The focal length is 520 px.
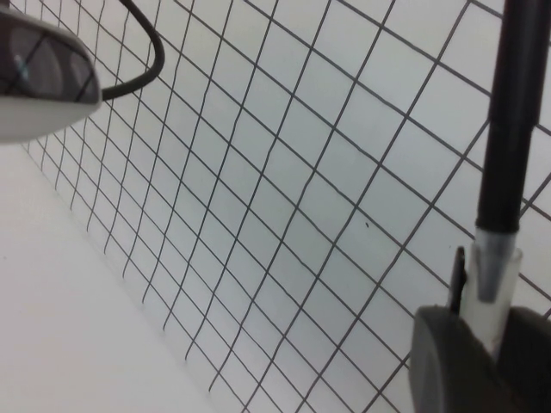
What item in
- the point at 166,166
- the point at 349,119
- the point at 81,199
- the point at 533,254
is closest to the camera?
the point at 533,254

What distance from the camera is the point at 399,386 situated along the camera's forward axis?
0.425 meters

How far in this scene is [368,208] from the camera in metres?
0.411

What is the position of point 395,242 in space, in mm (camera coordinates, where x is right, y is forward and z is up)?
(94, 397, -22)

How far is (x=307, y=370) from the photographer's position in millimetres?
498

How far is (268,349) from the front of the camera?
53.3 centimetres

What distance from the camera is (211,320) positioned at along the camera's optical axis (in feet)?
1.946

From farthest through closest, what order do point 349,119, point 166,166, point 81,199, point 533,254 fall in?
point 81,199
point 166,166
point 349,119
point 533,254

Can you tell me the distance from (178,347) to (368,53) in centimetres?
42.1

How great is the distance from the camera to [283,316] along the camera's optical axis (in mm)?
507

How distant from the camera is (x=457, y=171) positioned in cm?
35.2

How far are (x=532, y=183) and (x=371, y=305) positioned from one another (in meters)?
0.162

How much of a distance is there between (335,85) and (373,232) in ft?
0.392

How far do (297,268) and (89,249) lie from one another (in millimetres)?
324

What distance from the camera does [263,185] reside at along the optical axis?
48.7 cm

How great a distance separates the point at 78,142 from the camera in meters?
0.724

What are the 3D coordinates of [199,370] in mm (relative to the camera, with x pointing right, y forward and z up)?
(-87, 619, -187)

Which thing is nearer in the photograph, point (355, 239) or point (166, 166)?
point (355, 239)

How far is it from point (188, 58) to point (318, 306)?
274 millimetres

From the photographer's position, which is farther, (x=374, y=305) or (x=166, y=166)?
(x=166, y=166)

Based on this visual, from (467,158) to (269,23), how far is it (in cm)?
19.9

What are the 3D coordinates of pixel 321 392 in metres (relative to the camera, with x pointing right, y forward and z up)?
(0.046, 0.491, -0.169)

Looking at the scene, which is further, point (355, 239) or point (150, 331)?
point (150, 331)
